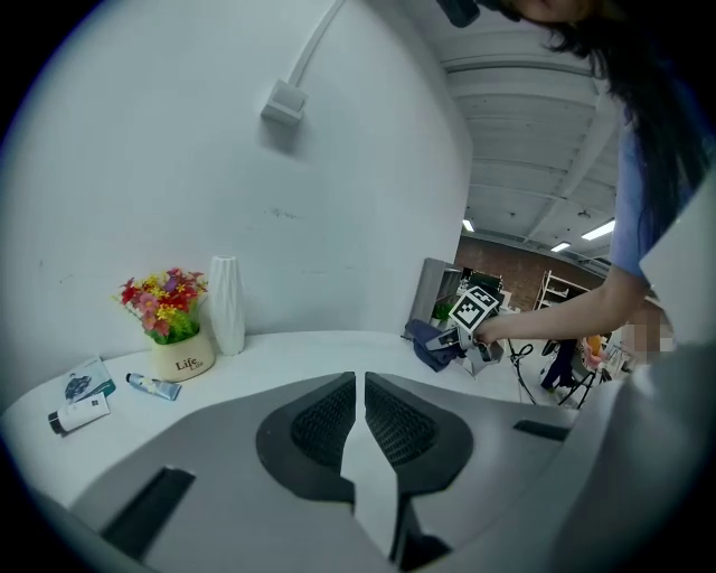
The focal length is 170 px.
Question: The cloth at pixel column 430, row 355 is it farther from camera than pixel column 399, row 179? Return a boolean.
Answer: False

Question: Which is at less depth: pixel column 285, row 146 or pixel column 478, row 257?
Answer: pixel column 285, row 146

Question: What's the camera depth reading for pixel column 440, row 377, in m?
Answer: 0.384

Question: Say which is nearer to the lens: pixel column 377, row 288 or pixel column 269, row 278.
Answer: pixel column 269, row 278

Question: Find the distance between pixel column 440, row 377 and the cloth at pixel column 430, row 355. (in m)
Answer: 0.065

Question: Along the viewing direction, how far away is pixel column 439, row 191, in m?
Answer: 0.974

